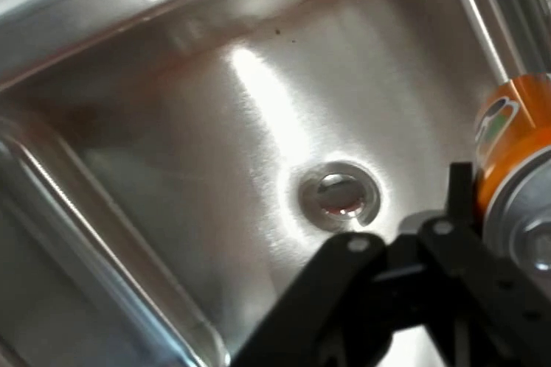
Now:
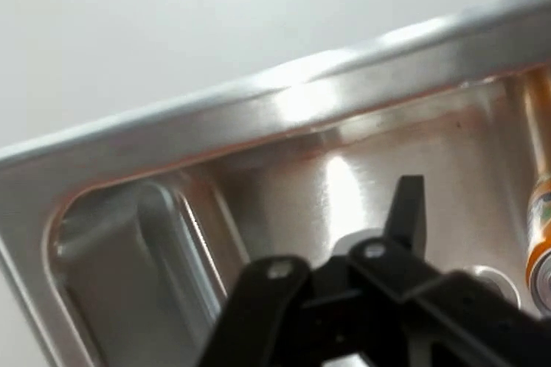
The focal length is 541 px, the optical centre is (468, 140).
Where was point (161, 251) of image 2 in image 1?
[9, 199]
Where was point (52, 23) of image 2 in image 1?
out of view
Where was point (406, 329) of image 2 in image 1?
on the gripper
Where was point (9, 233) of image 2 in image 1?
out of view
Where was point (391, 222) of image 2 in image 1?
on the gripper
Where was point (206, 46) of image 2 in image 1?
out of view
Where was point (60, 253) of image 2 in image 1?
out of view
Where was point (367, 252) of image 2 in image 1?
on the gripper
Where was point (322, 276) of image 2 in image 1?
on the gripper
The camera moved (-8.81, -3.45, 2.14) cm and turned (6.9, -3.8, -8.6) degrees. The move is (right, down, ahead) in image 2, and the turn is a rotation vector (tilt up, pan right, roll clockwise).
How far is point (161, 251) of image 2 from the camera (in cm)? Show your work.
Same point in image 1: (9, 199)
Lens distortion: small
Corrected for the turn = (9, 199) rotated by (-6.9, 3.8, 8.6) degrees = (54, 196)
Shift in x = 54 - 161 = -107 px
Pixels from centre = 54 - 468 = -414 px
Depth = (focal length · move right - pixels from centre · move ahead) / shift = (541 · (-8.81) - (-414) · 2.14) / (-107) = (-4766.21 - (-885.96)) / (-107) = -3880.25 / (-107) = 36.3 cm
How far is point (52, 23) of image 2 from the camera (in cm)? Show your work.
Same point in image 1: out of view, so can't triangulate
Estimated depth ≈ 29.7 cm
